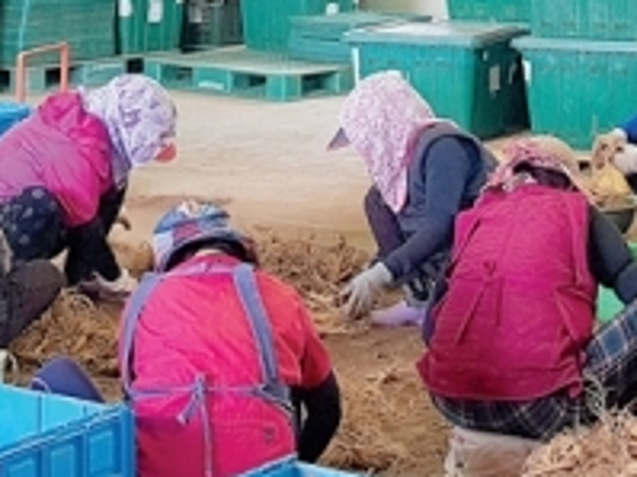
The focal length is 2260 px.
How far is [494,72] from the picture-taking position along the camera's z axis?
11.8 metres

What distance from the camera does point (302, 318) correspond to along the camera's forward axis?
17.1ft

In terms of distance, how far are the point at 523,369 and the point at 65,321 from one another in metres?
2.28

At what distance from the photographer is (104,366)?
722cm

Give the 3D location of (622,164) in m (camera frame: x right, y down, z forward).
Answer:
(1.11, -0.27, 8.18)

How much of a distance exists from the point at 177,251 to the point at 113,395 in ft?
6.32

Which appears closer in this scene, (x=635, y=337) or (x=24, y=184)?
(x=635, y=337)

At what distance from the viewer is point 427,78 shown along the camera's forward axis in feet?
38.7

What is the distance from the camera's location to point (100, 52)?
1424 centimetres

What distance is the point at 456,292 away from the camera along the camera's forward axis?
5709 millimetres

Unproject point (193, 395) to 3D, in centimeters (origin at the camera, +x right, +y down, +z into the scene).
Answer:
(-27, 34, 490)

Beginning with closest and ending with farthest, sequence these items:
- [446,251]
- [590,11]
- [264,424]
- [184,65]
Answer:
[264,424]
[446,251]
[590,11]
[184,65]

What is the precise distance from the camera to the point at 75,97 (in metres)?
7.53

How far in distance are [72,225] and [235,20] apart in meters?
7.61

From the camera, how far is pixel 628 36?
11003mm

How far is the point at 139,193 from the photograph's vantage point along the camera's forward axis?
34.2 ft

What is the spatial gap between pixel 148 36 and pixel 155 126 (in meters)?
7.24

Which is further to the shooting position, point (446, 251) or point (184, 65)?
point (184, 65)

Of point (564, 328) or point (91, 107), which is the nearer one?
point (564, 328)

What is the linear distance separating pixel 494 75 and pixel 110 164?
15.0 feet

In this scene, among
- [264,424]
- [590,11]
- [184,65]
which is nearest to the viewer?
[264,424]

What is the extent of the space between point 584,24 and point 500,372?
5683mm

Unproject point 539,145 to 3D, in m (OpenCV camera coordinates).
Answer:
(0.57, -0.24, 5.86)
